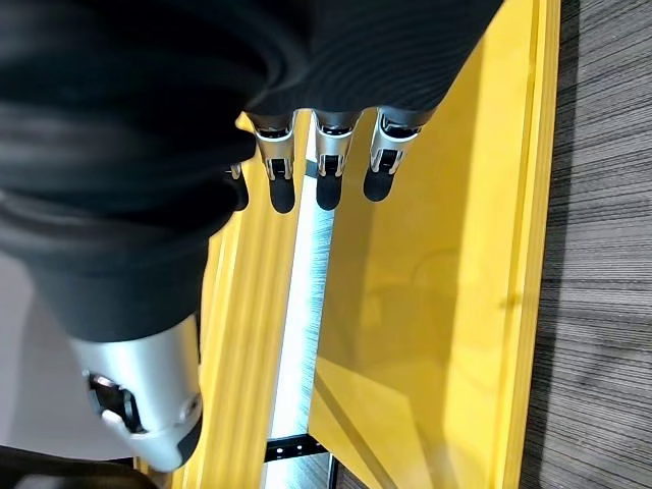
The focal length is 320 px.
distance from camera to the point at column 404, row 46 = 3 inches.
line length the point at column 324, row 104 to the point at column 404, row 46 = 1 inch.
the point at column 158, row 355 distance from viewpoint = 3 inches.
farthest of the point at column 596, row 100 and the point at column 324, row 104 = The point at column 596, row 100.
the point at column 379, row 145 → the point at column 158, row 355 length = 5 inches.
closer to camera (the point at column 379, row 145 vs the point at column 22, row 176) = The point at column 22, row 176.
